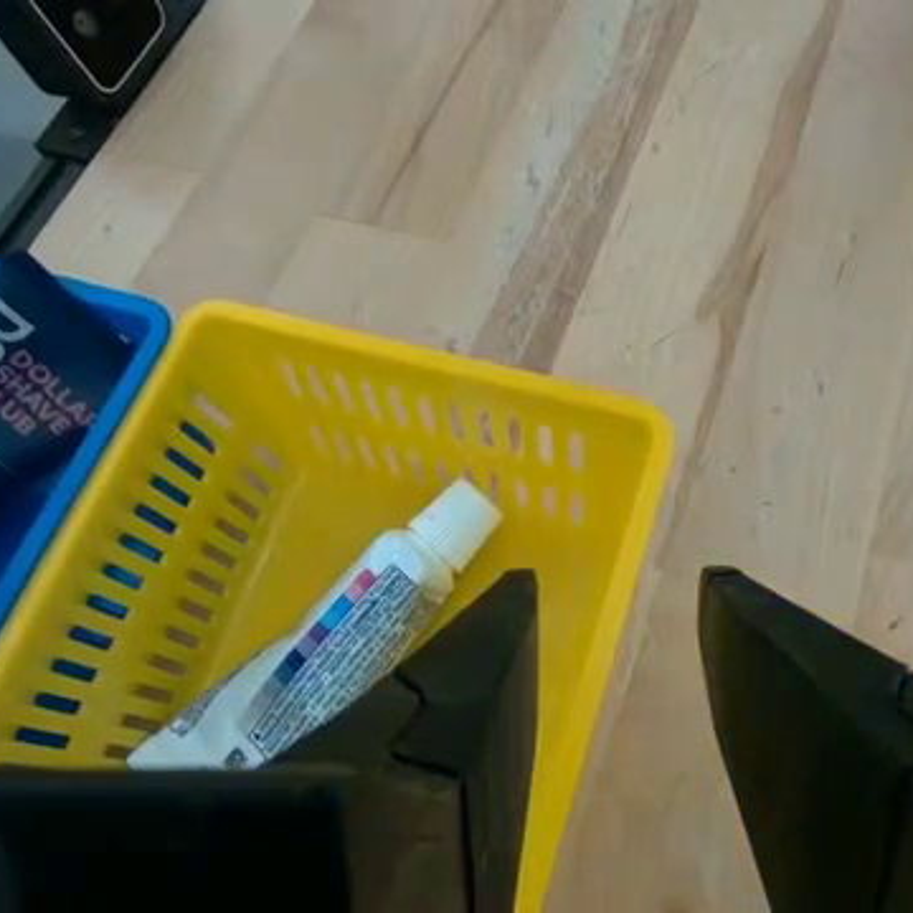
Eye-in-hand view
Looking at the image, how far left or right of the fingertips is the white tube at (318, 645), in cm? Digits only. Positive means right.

-6.0

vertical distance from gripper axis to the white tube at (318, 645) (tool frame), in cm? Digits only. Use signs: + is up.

-4.7

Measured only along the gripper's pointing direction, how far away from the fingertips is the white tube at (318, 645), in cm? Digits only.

6.2

